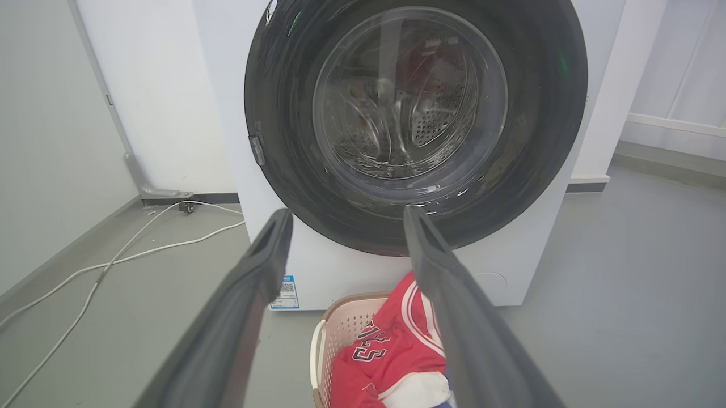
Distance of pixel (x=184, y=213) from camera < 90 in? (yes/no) yes
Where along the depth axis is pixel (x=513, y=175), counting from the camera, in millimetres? 448
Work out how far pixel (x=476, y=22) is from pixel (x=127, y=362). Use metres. 0.940
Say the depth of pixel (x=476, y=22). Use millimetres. 361
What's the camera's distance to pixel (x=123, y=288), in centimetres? 80.4
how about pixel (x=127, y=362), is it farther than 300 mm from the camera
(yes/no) yes
